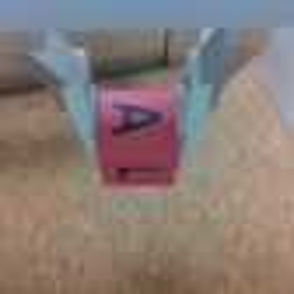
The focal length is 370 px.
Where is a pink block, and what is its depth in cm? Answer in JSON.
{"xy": [138, 141], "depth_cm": 16.2}
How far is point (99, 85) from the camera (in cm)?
37.7
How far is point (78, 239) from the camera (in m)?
0.28
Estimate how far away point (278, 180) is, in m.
0.32
